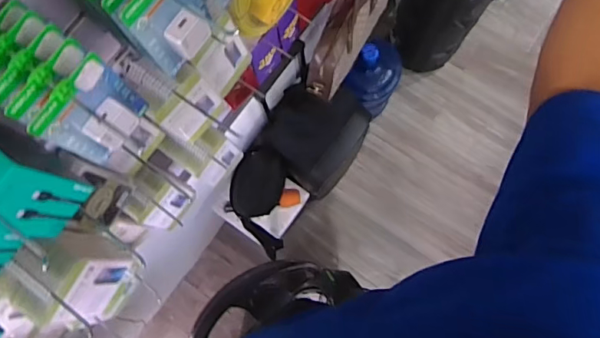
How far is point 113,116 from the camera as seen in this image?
1.508ft

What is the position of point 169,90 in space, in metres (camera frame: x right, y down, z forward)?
(-0.171, -0.104, 0.616)

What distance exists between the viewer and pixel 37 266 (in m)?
0.570

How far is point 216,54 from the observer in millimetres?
694

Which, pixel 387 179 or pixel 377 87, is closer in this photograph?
pixel 377 87

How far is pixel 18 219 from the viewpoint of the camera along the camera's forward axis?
458 millimetres

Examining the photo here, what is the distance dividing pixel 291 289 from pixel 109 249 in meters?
0.778

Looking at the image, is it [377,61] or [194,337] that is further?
[377,61]

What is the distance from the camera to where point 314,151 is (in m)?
1.419

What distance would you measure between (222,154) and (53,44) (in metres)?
0.460

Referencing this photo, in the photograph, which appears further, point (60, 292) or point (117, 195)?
point (117, 195)

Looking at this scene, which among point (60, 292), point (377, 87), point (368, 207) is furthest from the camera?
point (368, 207)

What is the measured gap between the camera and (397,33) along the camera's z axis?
1.848 metres

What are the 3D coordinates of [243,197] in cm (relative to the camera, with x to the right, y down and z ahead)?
(-17.3, 8.7, 146.9)

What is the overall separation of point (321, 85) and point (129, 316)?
818 mm

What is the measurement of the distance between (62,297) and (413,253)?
4.596ft

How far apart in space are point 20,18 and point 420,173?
1575 millimetres

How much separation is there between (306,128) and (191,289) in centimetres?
80.1

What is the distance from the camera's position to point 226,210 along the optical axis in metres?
1.564

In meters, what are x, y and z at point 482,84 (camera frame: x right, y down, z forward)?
(0.743, -0.341, 1.869)

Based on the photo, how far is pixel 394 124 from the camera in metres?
1.847

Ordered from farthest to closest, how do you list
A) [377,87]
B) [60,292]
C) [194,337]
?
[377,87]
[194,337]
[60,292]

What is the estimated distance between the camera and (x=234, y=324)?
1.703 meters
